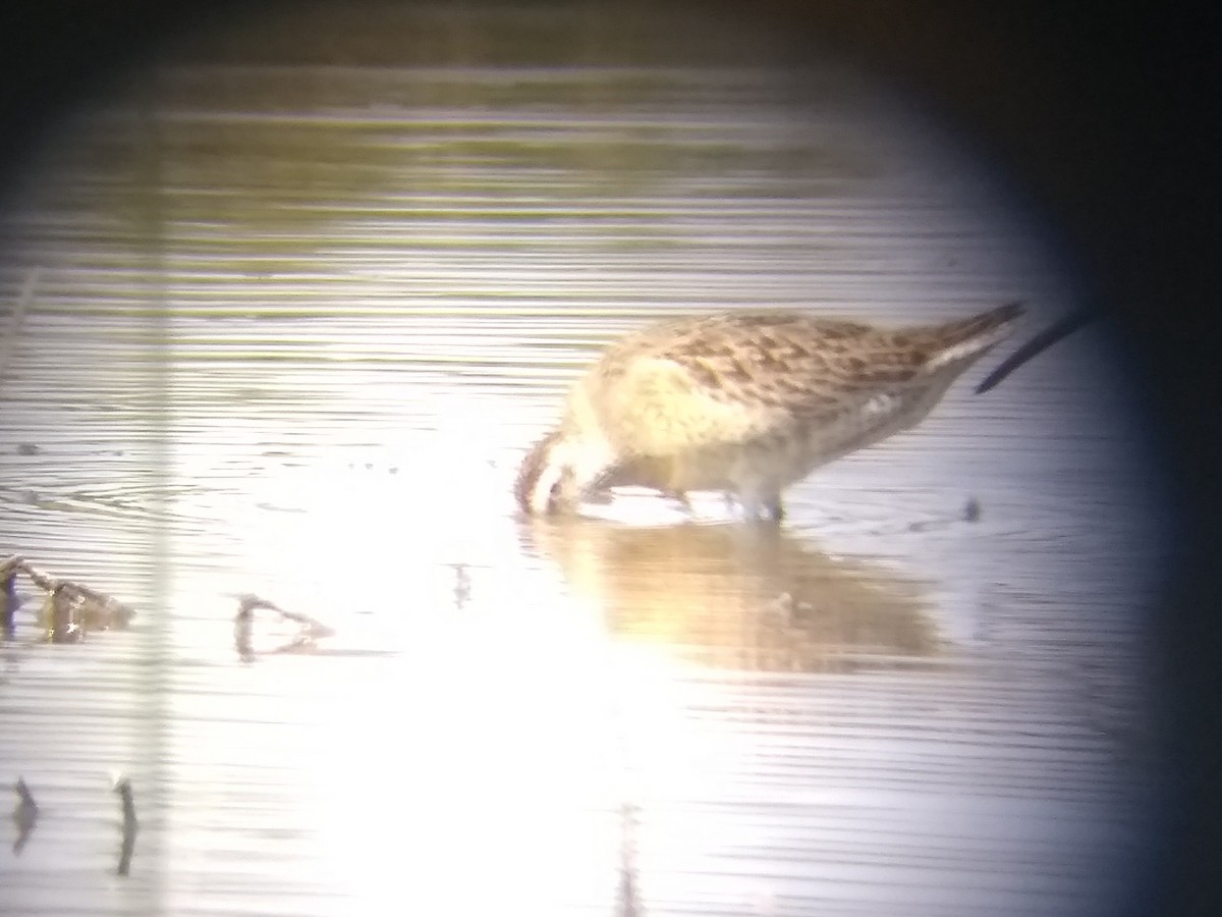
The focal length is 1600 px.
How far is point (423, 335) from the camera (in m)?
0.709
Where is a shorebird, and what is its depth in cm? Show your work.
Pixel: (745, 402)
Endpoints: (525, 457), (1009, 329)
Apparent size = sqrt((1009 - 525)**2 + (457 - 329)**2) = 501 px
Real size ~ 22.0 cm
Depth = focal length * real size / apparent size = 1600 * 22.0 / 501 = 70.3 cm
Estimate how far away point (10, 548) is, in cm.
71.8
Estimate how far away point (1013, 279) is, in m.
0.699
